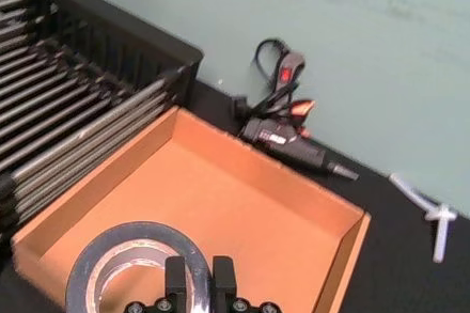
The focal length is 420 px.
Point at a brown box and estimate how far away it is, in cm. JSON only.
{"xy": [185, 176], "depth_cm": 39.7}
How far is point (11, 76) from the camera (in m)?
0.441
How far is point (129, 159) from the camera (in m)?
0.366
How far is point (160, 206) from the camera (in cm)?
36.4
